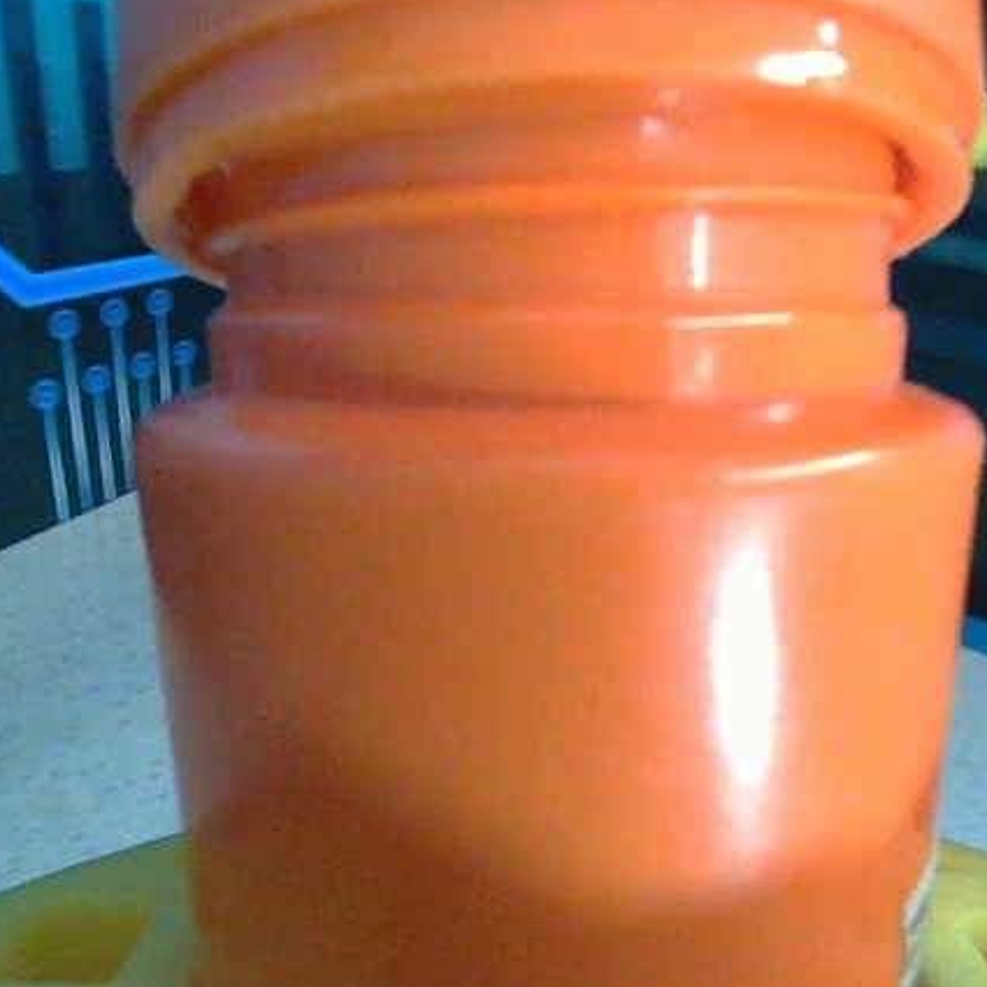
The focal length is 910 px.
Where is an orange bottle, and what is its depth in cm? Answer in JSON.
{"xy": [558, 509], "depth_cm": 4.3}
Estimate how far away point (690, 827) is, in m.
0.05
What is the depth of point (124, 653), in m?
0.47
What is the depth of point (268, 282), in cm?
5.1
